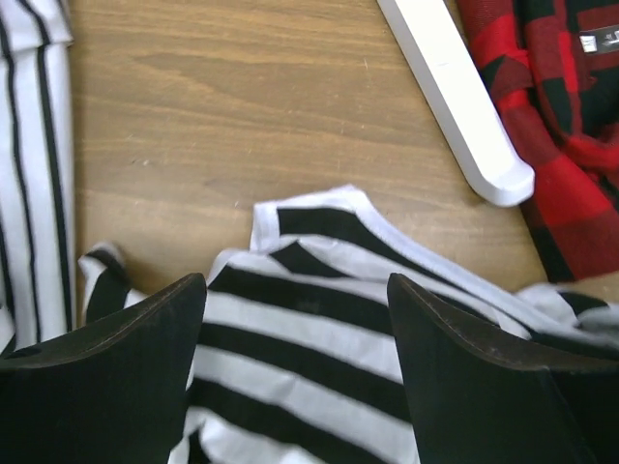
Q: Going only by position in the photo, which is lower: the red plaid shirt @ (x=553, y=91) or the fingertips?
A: the fingertips
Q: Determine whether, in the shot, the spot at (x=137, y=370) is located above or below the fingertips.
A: below
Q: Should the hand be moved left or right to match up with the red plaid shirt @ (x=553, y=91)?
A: right
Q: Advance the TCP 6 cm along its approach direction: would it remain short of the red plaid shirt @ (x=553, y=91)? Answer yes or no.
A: yes
